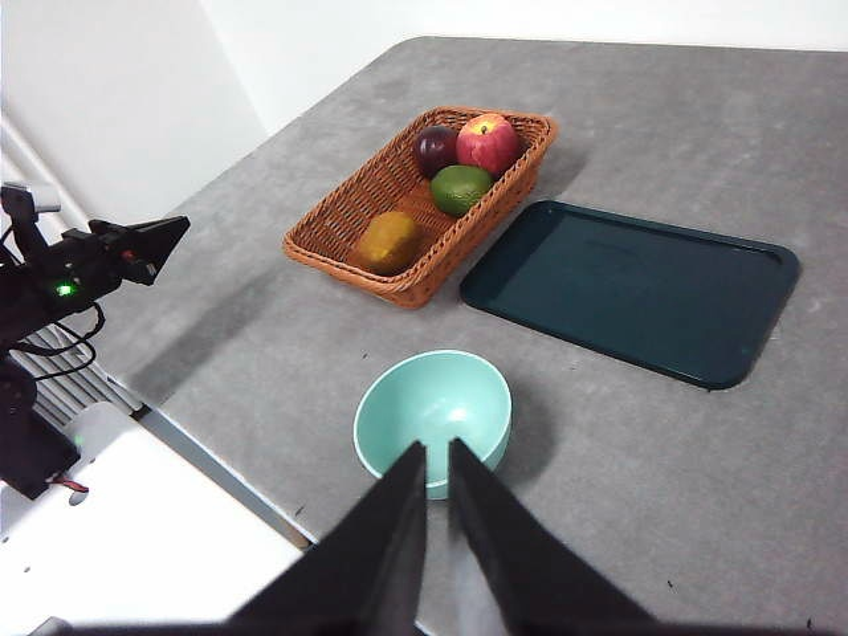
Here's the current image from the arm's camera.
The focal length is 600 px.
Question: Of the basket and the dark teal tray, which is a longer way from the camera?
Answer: The basket.

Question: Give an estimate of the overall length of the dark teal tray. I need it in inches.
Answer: 10.6 in.

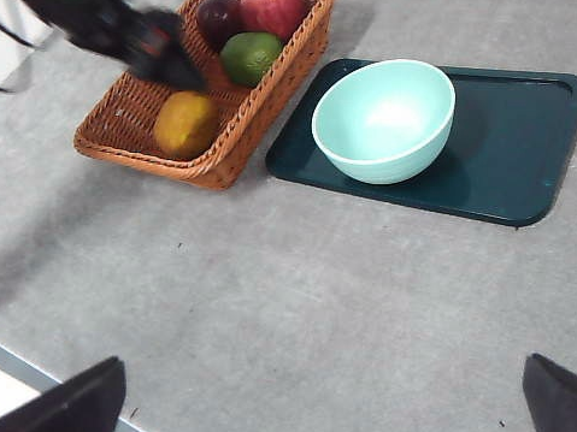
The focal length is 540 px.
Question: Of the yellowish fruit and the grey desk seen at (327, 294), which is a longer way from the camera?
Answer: The yellowish fruit.

